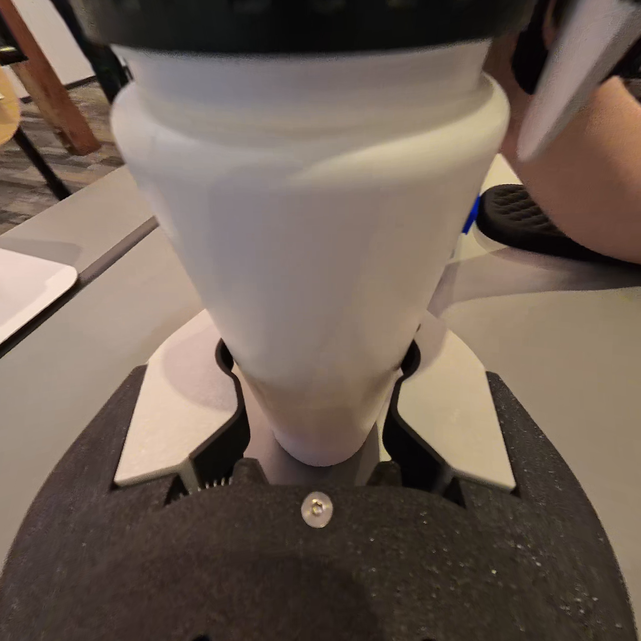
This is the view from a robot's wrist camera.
Can you tell how far the point at (259, 104) is from the camera?
(a) 7.3 centimeters
(b) 3.7 centimeters
Answer: b
Does the point at (573, 418) lie farther from the camera than the point at (24, 17)?
(a) No
(b) Yes
Answer: a
Length of the straight line joining the point at (541, 386) and the point at (573, 418)?
(a) 10.8 centimeters
(b) 2.6 centimeters
(c) 21.7 centimeters
(d) 5.3 centimeters
Answer: b
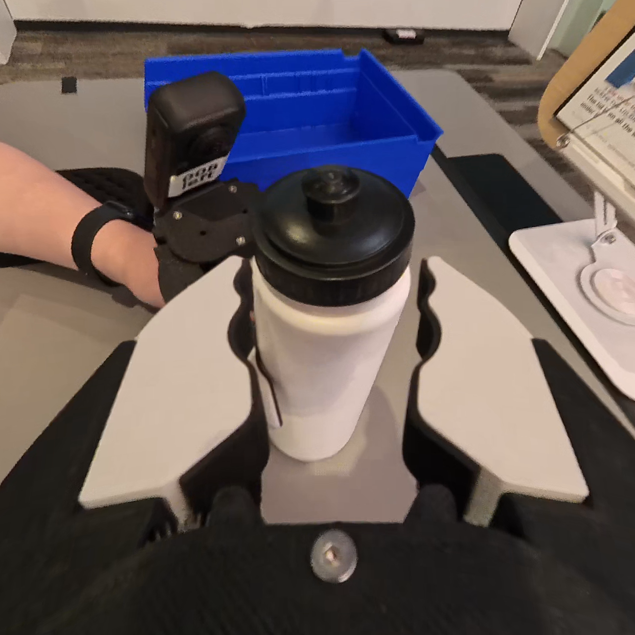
Can you tell how far the point at (414, 466) is from the camera?
(a) 4.6 centimeters
(b) 2.7 centimeters
(c) 7.9 centimeters
Answer: c
Does the point at (485, 343) lie farther from the camera than the point at (353, 52)?
(a) No
(b) Yes
Answer: a
Length of the straight line joining the point at (485, 343) and the point at (160, 140)?
(a) 29.0 centimeters
(b) 17.9 centimeters
Answer: b
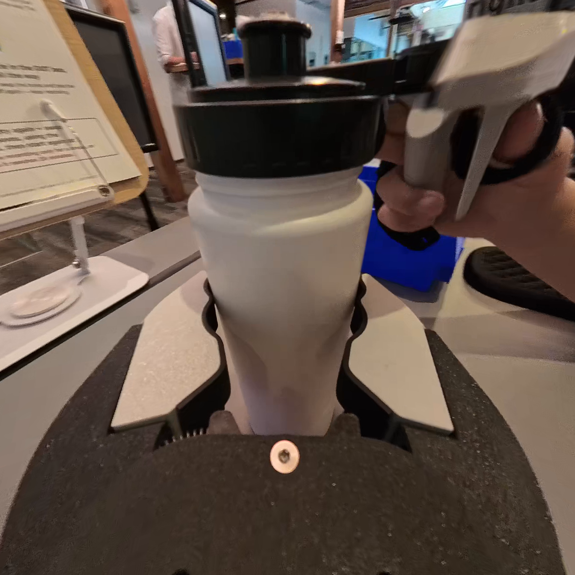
Can you tell how far the point at (253, 193) is from the camera?
(a) 3.3 centimeters
(b) 26.9 centimeters
(c) 6.6 centimeters
(d) 13.4 centimeters
Answer: c
Does the point at (124, 385) lie farther from the camera than the point at (510, 418)?
(a) Yes
(b) No
Answer: b
Length of the straight line joining the point at (124, 385) and the point at (191, 101)?
(a) 27.2 centimeters
(b) 18.0 centimeters
(c) 7.9 centimeters
(d) 11.9 centimeters
Answer: c
